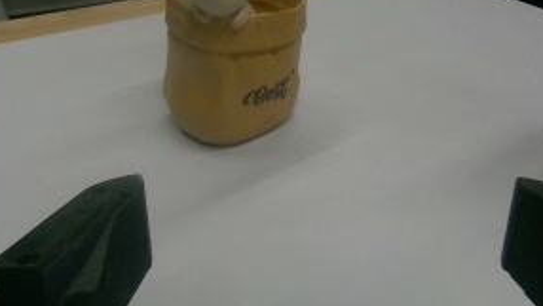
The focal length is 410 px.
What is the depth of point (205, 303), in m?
0.170
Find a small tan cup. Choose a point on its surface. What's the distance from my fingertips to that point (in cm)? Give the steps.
Where the fingertips would meet: pixel (322, 203), depth ≈ 11.4 cm
Small tan cup: pixel (232, 78), depth ≈ 21.6 cm
Forward = object depth − fingertip depth = 21.6 − 11.4 = 10.2 cm
Right of the fingertips ≈ -3.9 cm
Down from the fingertips ≈ -5.8 cm
Total distance = √(forward² + right² + down²) = √(10.2² + (-3.9)² + (-5.8)²) = 12.4 cm
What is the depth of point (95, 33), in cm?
34.8
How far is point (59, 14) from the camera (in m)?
0.418
